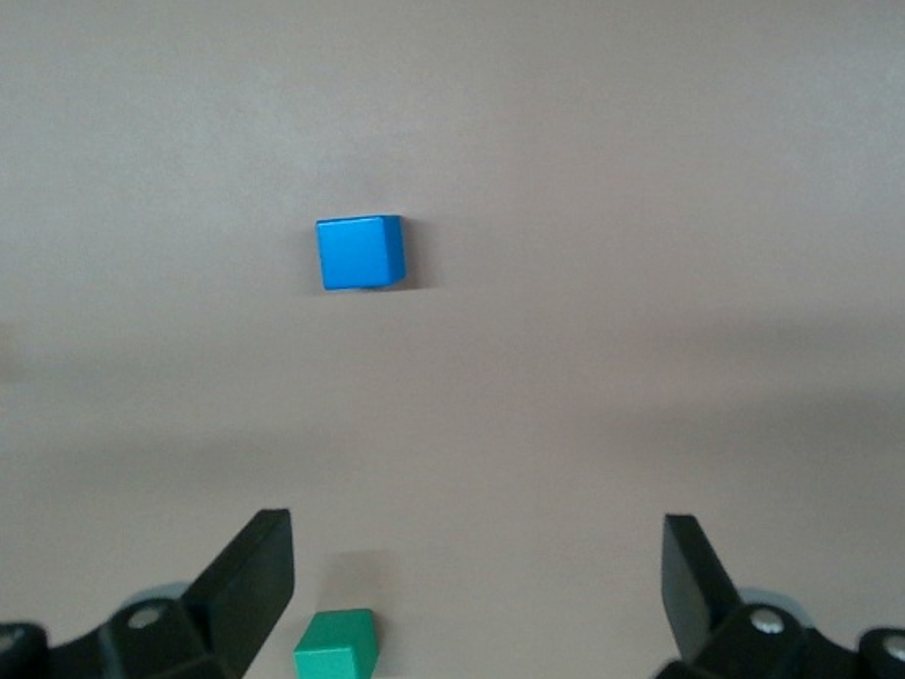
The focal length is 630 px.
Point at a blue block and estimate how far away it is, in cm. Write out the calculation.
Position in the image: (361, 248)
Opposite edges: (320, 256), (403, 249)
Size in the image = sqrt((403 - 320)**2 + (256 - 249)**2) = 83 px
Physical size ~ 5.9 cm
Depth = focal length * physical size / size in the image = 630 * 5.9 / 83 = 44.8 cm
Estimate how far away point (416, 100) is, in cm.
47.6
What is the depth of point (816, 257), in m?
0.48
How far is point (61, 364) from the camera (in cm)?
51.7
